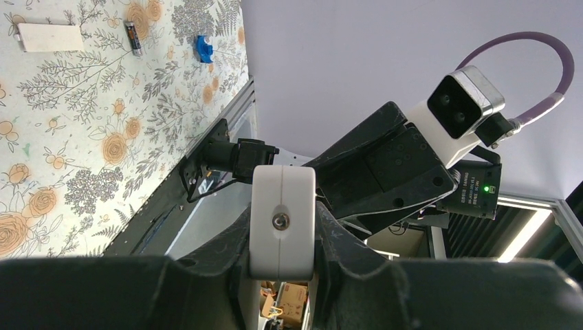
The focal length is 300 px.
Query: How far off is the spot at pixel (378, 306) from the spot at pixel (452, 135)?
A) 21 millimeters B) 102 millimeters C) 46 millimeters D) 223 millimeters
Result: D)
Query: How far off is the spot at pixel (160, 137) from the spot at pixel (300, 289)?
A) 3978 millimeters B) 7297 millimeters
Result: A)
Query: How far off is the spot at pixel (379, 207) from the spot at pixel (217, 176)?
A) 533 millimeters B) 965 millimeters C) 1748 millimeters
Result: A)
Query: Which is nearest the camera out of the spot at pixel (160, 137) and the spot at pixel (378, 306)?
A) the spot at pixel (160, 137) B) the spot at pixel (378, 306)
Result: B)
